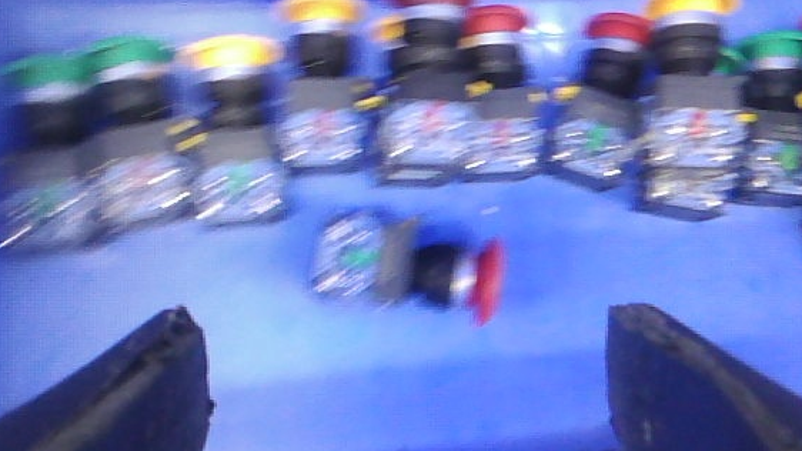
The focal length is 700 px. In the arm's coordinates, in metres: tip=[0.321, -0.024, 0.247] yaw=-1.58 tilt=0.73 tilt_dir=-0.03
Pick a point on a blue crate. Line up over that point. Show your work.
Blue crate: pixel (383, 437)
Spot straight below the gripper: (379, 442)
Offset right in the image ~ 0.002 m
Offset up in the image ~ 0.002 m
Image right, in the arm's axes = (cos(yaw), sin(yaw)) = (cos(-1.58), sin(-1.58)) = (-0.009, -1.000)
Image up, in the arm's axes = (-sin(yaw), cos(yaw)) = (1.000, -0.009)
Move = offset right * image right + offset up * image up = 0.002 * (-0.009, -1.000) + 0.002 * (1.000, -0.009) = (0.002, -0.002) m
New position = tip + move = (0.321, -0.024) + (0.002, -0.002) = (0.323, -0.026) m
Distance to move = sqrt(0.002**2 + (-0.002)**2) = 0.003 m
Lined up before moving (within 0.02 m)? 0.003 < 0.02, so yes
